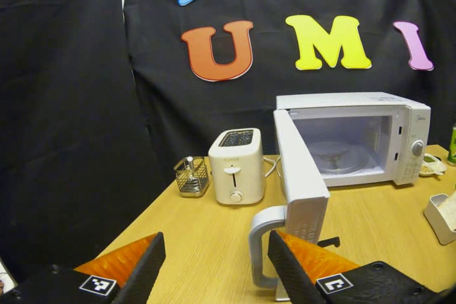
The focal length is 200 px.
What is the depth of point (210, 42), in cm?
76.2
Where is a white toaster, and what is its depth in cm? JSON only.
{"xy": [235, 153], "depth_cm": 44.9}
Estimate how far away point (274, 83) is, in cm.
78.2
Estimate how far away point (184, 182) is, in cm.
55.8
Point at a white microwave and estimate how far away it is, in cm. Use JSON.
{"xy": [360, 129], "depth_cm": 55.2}
